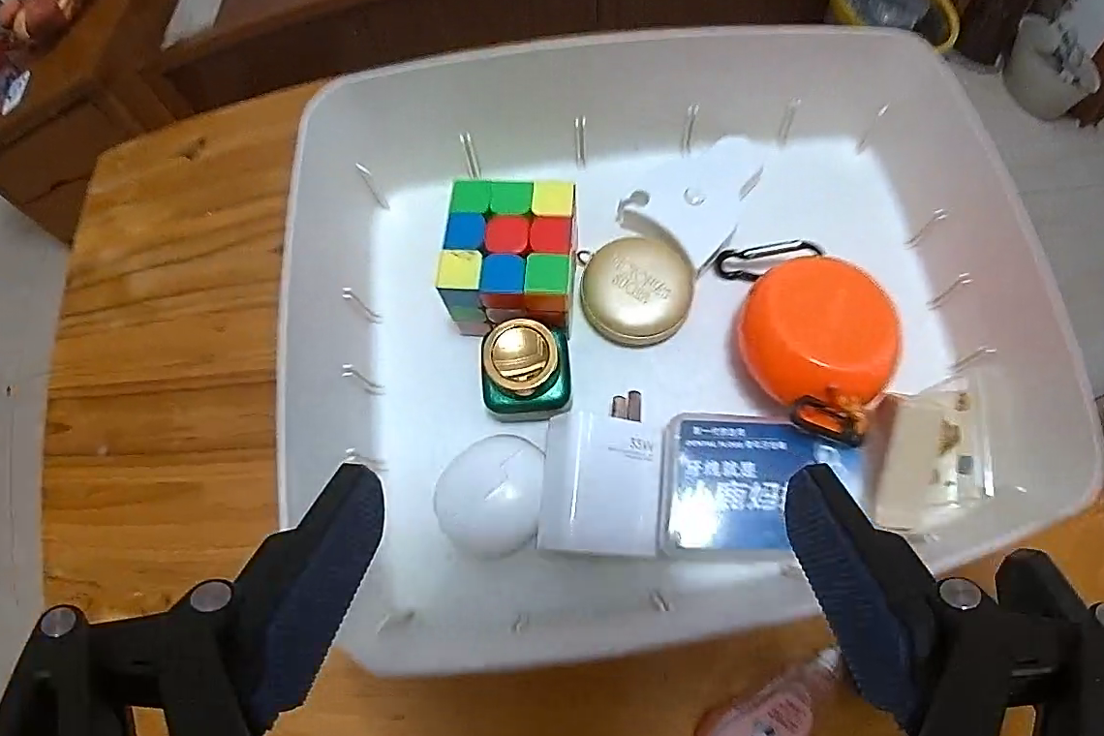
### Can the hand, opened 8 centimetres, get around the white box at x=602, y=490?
yes

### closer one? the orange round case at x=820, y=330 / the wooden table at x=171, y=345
the orange round case

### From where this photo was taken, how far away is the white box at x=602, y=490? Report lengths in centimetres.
approximately 22 centimetres

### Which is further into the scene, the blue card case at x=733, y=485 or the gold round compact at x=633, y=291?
the gold round compact

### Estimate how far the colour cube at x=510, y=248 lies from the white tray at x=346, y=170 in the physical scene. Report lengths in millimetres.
approximately 98 millimetres

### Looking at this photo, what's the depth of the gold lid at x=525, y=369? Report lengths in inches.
approximately 9 inches

